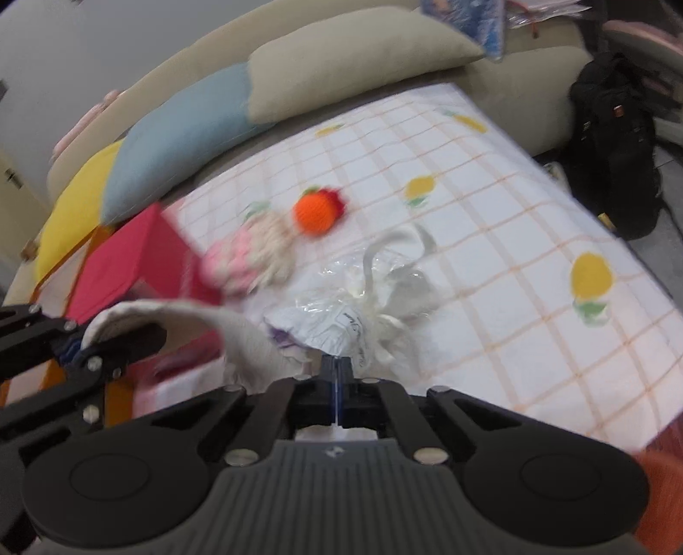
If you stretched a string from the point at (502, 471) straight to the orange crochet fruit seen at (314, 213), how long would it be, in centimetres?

29.0 cm.

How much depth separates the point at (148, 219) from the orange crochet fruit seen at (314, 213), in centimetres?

6.1 cm.

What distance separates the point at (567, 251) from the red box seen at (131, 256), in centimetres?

35.7 cm.

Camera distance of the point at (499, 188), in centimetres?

28.1 cm.

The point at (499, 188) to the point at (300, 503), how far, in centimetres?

31.3 cm.

